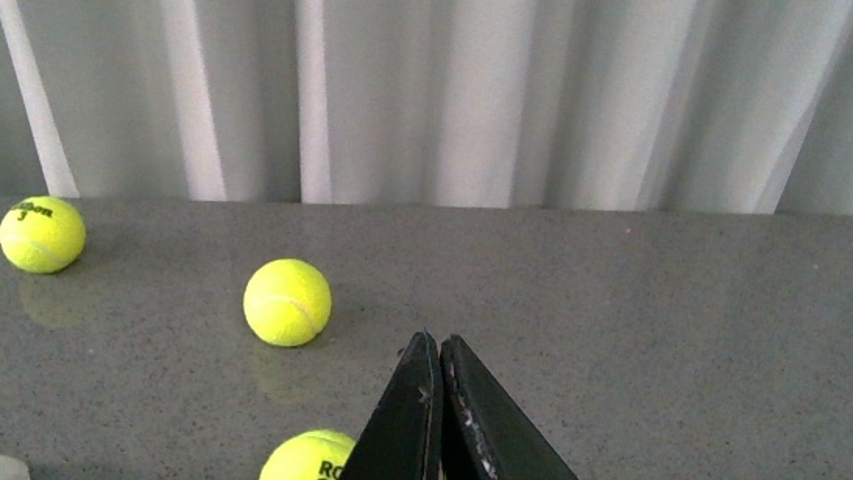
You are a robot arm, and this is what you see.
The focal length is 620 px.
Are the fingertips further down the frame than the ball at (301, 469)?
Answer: No
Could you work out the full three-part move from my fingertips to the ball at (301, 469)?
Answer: Left 0.045m / down 0.206m / forward 0.134m
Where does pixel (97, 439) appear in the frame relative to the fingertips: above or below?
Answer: Below
